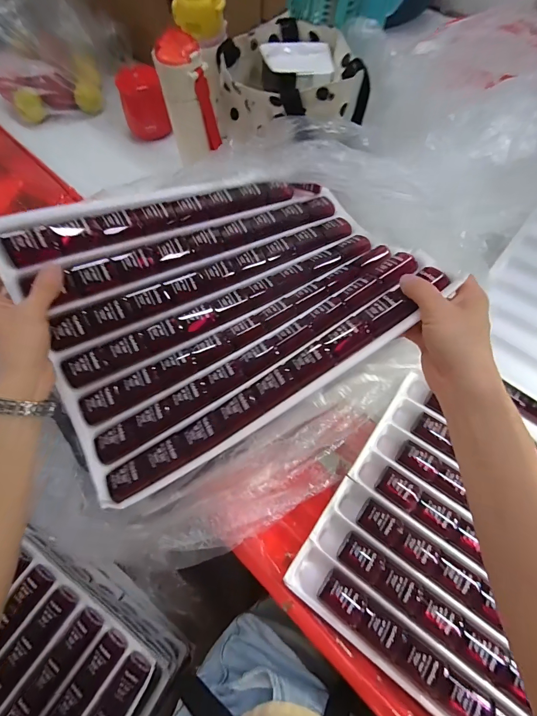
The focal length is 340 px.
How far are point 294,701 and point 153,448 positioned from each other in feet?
0.910

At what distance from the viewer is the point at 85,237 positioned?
13.15 inches

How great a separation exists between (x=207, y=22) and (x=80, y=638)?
0.885m

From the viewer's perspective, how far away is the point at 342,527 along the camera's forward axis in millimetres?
385

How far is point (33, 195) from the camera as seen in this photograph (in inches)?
26.85

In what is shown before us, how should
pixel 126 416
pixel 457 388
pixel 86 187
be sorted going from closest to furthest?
pixel 457 388 → pixel 126 416 → pixel 86 187

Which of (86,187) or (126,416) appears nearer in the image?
(126,416)

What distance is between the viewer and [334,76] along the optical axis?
0.482 m

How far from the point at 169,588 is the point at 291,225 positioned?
0.678 metres

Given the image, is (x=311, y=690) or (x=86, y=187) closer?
(x=311, y=690)

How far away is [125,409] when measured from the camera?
0.341 meters

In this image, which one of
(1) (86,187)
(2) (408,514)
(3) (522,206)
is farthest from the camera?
(1) (86,187)

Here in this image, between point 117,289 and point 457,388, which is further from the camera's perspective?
point 117,289

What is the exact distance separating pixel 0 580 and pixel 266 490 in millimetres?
246

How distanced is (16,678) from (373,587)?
1.431 ft

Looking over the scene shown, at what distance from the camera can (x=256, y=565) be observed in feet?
1.187

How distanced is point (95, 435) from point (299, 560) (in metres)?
0.249

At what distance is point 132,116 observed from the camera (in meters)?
0.658

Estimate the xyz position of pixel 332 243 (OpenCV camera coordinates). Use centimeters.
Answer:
(7.8, -14.0, 41.6)

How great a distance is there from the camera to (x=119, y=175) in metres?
0.661

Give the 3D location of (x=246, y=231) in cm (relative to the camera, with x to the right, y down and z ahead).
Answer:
(-2.7, -15.1, 40.5)

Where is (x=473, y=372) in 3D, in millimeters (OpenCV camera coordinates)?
(151, 10, 249)

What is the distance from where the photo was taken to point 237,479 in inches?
14.49
